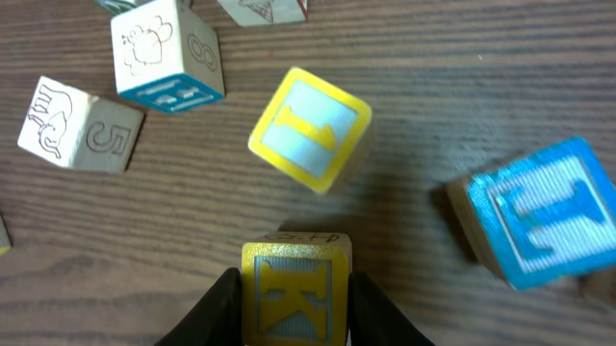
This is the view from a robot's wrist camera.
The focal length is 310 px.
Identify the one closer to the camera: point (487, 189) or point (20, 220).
point (487, 189)
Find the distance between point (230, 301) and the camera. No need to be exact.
0.07 metres
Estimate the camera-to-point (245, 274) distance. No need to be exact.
0.09 metres
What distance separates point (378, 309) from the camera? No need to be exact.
0.07 metres
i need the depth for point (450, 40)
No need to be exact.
0.11 metres
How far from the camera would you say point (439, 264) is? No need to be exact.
0.11 metres
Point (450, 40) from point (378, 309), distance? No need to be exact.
0.10 metres
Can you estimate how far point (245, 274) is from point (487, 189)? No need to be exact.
0.07 metres
